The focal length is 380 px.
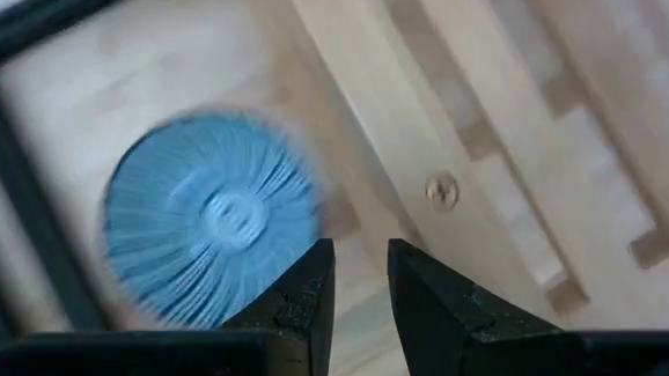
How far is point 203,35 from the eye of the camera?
0.27m

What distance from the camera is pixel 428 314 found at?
0.08m

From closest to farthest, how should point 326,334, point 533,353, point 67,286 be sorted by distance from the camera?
point 533,353 → point 326,334 → point 67,286

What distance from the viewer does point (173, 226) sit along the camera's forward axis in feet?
0.82

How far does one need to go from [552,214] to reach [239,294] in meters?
0.23

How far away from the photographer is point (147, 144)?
0.831 ft

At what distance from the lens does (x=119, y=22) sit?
0.884ft

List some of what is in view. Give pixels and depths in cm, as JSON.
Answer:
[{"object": "small grey-blue ribbed bowl", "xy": [211, 234], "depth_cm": 25.4}]

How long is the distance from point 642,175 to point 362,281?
0.737 ft

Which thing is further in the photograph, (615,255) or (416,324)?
(615,255)

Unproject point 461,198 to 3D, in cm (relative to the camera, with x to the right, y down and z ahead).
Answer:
(9.2, 0.8, 27.4)

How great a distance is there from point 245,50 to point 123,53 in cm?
8.9

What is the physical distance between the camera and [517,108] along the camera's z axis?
28.4cm

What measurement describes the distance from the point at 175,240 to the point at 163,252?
11 millimetres

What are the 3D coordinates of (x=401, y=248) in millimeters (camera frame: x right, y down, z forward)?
(17, 16, 98)

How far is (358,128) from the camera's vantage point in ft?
0.90

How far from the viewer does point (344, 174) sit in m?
0.27

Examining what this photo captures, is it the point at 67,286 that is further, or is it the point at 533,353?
the point at 67,286
